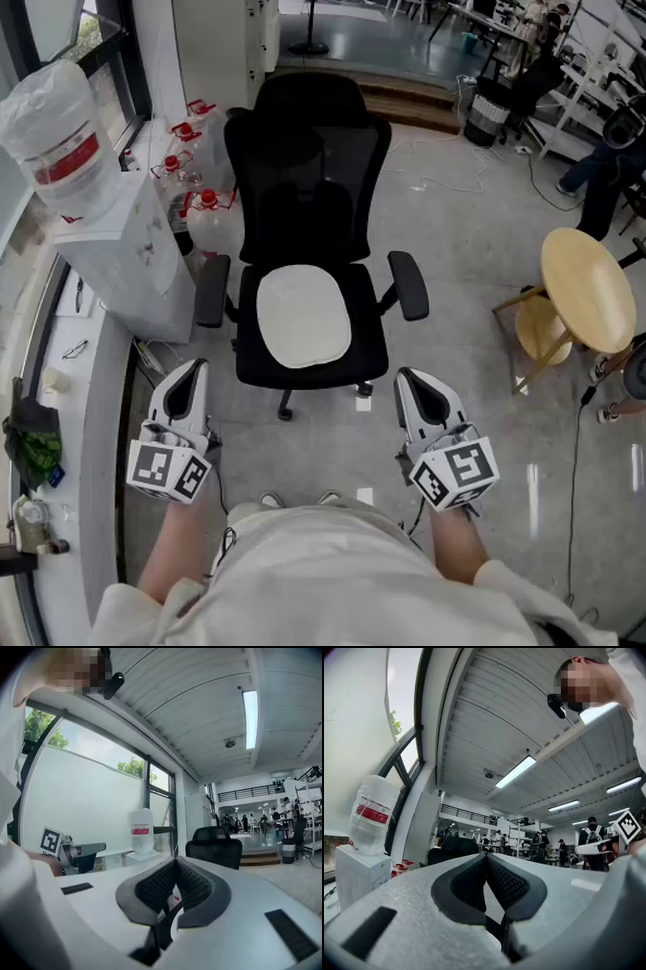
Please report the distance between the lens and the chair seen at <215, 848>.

Roughly 72 centimetres from the viewpoint.

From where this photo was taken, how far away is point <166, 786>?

Depth: 246 centimetres.

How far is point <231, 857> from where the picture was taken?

Maybe 59 centimetres.

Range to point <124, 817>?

Around 144 centimetres.

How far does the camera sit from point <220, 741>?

Roughly 157 centimetres.

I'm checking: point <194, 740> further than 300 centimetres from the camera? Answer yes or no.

No

